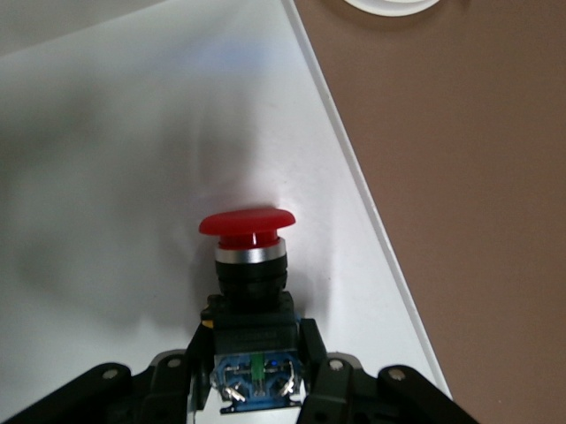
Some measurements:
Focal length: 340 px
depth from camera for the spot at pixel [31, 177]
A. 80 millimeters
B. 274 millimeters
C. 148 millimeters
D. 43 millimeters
C. 148 millimeters
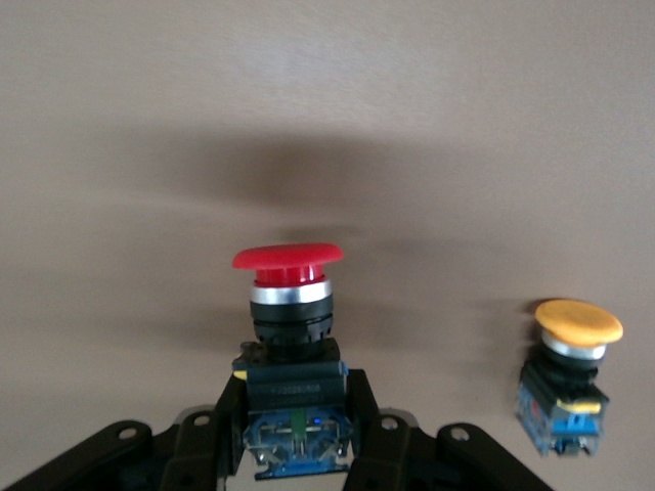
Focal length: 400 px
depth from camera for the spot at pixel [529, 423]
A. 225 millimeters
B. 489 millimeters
A. 225 millimeters
